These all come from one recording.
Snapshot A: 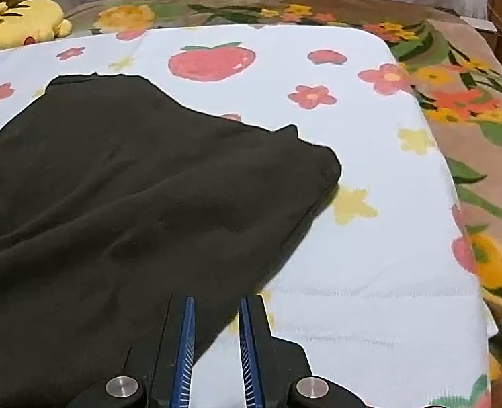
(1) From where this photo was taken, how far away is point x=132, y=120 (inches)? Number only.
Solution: 11
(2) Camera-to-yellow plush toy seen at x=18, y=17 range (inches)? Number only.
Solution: 40
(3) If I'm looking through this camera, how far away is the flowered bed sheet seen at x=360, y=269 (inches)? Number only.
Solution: 8
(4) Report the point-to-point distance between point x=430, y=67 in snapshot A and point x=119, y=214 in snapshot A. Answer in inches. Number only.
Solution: 38
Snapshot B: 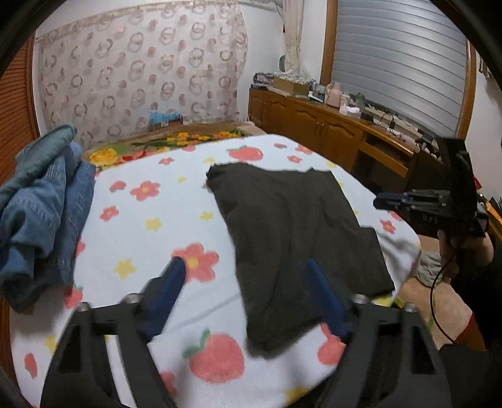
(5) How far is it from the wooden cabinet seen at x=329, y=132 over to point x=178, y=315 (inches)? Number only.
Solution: 60
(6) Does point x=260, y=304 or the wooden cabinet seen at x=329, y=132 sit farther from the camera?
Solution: wooden cabinet seen at x=329, y=132
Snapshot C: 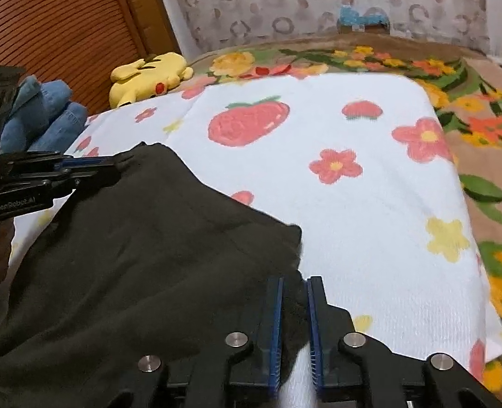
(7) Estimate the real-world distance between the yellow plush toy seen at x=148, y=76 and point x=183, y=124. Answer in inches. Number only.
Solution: 35
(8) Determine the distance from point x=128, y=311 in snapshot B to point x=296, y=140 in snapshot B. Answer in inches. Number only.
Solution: 71
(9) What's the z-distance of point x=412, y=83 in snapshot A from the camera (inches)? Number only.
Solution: 34
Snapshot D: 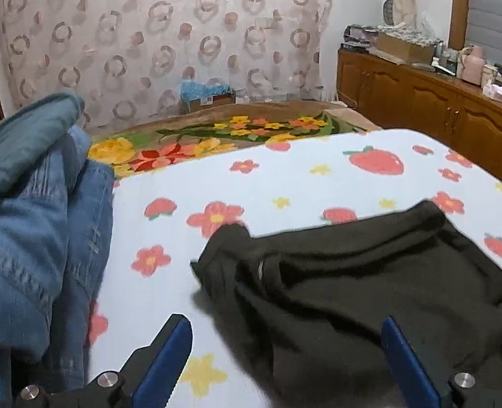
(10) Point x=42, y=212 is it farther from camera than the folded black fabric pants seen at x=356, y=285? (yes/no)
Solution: No.
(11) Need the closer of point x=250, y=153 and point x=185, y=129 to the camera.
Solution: point x=250, y=153
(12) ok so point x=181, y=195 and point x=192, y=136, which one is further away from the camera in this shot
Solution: point x=192, y=136
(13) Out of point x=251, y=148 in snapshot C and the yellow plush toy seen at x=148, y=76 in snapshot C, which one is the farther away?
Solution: yellow plush toy seen at x=148, y=76 in snapshot C
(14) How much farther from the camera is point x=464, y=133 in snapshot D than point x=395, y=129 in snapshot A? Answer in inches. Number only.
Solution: 35
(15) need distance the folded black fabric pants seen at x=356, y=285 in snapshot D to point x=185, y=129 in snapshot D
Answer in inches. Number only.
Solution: 45
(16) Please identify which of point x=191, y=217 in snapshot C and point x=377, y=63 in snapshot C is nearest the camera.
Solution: point x=191, y=217 in snapshot C
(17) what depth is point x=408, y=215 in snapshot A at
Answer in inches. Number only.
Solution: 9
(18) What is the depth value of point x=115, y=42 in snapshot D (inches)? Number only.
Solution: 62
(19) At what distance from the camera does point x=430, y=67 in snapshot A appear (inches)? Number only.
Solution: 37
